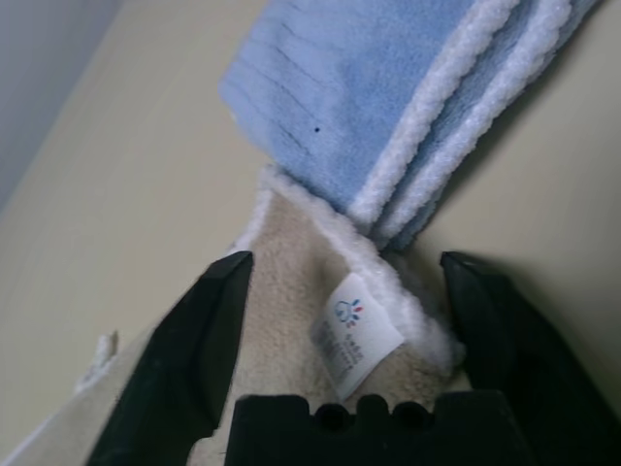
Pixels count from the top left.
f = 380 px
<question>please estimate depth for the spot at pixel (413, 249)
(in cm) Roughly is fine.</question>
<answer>The distance from the camera to the spot at pixel (413, 249) comes out to 13 cm.</answer>
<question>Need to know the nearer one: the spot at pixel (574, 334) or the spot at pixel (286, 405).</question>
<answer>Comparing how far the spot at pixel (574, 334) and the spot at pixel (286, 405) are from the camera, the nearer is the spot at pixel (286, 405).</answer>
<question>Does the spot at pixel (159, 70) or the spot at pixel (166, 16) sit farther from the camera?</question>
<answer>As for the spot at pixel (159, 70) and the spot at pixel (166, 16), the farther away is the spot at pixel (166, 16).</answer>
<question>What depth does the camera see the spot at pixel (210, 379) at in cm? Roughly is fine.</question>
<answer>The spot at pixel (210, 379) sits 8 cm from the camera.</answer>
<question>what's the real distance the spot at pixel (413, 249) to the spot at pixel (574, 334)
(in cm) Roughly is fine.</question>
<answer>The distance from the spot at pixel (413, 249) to the spot at pixel (574, 334) is 5 cm.</answer>
